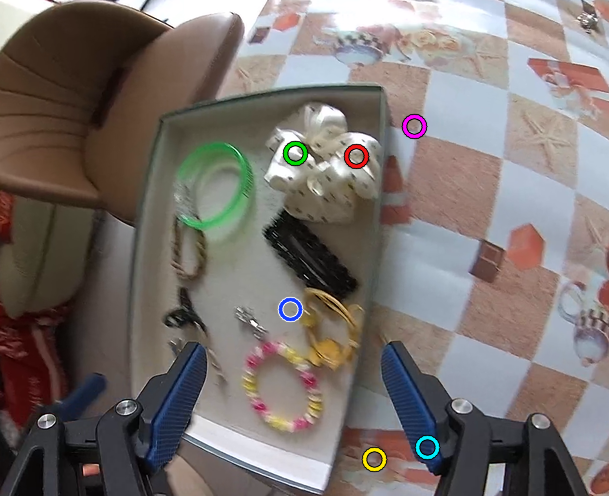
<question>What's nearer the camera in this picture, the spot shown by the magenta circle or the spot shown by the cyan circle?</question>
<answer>I'd say the spot shown by the cyan circle.</answer>
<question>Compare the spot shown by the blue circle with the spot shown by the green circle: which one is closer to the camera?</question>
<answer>The nearer one is the spot shown by the green circle.</answer>
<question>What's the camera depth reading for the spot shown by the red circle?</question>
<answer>I'd estimate 180 mm.</answer>
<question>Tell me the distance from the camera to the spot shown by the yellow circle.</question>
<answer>The camera is 187 mm from the spot shown by the yellow circle.</answer>
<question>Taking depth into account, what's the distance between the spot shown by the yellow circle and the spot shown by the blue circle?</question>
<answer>Looks like 139 mm.</answer>
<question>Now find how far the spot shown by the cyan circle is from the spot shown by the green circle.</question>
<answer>Around 172 mm, point to point.</answer>
